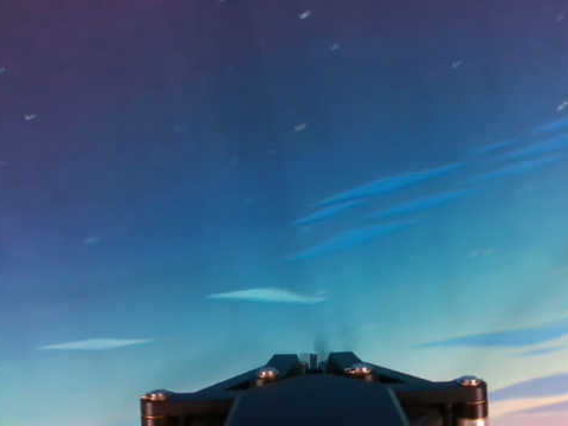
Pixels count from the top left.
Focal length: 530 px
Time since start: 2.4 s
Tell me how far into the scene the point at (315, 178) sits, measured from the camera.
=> 0.293 metres
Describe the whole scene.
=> A printed or painted sky fills the view, fading from purple and deep blue at the top to pale teal lower down, with a hint of pink at the lower right. Small white star-like marks and thin streaky clouds are scattered across it. A black gripper with metal screws shows at the bottom edge.
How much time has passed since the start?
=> 2.4 seconds
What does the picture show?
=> It shows a black gripper in front of a blue and teal sky design with wispy clouds and small star-like marks.
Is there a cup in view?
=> No, there is no cup in view.
